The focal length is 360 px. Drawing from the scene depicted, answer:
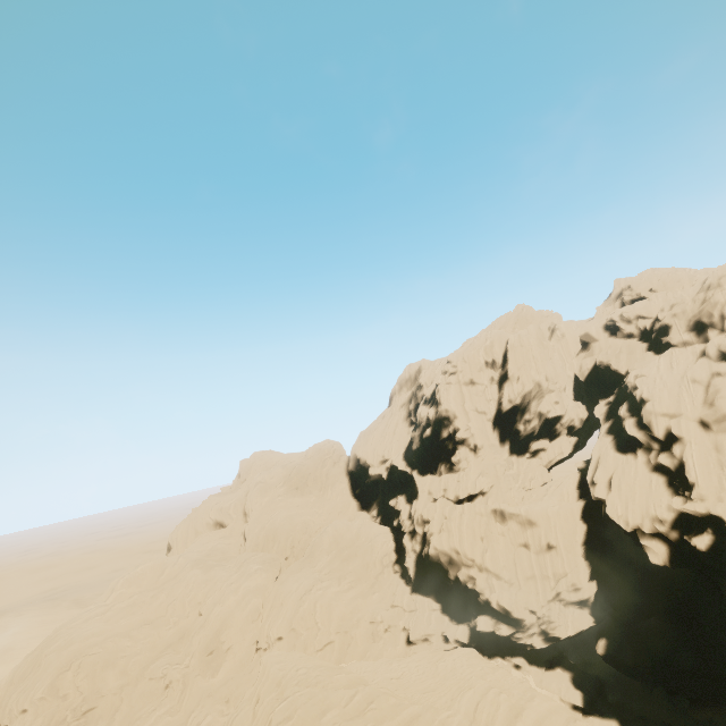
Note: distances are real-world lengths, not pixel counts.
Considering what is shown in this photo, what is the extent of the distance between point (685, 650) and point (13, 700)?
67.6m

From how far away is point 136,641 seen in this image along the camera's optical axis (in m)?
44.8

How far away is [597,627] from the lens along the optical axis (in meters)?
39.4

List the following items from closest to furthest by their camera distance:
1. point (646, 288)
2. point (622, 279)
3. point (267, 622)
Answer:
point (267, 622)
point (646, 288)
point (622, 279)

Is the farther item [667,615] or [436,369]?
[436,369]

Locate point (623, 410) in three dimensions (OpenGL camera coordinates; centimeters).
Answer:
(3236, -585, -4512)

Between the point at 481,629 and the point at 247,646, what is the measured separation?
29183 mm

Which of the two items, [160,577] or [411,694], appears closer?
[411,694]

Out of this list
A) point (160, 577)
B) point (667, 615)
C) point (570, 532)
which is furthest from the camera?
point (160, 577)

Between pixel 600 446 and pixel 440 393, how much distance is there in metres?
20.9

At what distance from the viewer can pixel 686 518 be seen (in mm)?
32625

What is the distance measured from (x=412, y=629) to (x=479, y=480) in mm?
20761

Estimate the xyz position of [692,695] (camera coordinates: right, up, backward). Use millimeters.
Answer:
(29901, -30210, -32938)

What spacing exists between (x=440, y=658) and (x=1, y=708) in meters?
47.3

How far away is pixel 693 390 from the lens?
3869 centimetres

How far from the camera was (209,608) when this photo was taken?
156 ft

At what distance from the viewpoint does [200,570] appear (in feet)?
174

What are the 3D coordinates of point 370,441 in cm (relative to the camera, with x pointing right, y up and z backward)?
(144, -1535, -7069)

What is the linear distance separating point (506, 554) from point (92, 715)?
49335 millimetres

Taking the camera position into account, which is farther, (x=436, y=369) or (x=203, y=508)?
(x=203, y=508)

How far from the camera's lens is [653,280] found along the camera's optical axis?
206ft

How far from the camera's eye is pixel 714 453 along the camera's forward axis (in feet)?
109

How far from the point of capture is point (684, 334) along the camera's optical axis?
45594 mm
